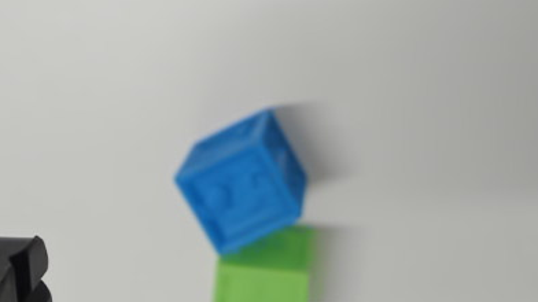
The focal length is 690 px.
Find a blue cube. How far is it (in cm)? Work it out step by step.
Position in the image: (240, 177)
Edges: (193, 209), (296, 157)
Size in the image = √((296 − 193)² + (209 − 157)²) = 115 px
Real size ≈ 6.8 cm
Depth = focal length × real size / size in the image = 690 × 6.8 / 115 = 40.8 cm
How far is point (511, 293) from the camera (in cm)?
45.4
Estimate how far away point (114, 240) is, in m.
0.447
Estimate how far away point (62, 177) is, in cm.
43.6
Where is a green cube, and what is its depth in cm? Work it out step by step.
Position in the image: (262, 280)
Edges: (216, 283), (308, 293)
Size in the image = √((308 − 216)² + (293 − 283)²) = 93 px
Real size ≈ 5.2 cm
Depth = focal length × real size / size in the image = 690 × 5.2 / 93 = 38.6 cm
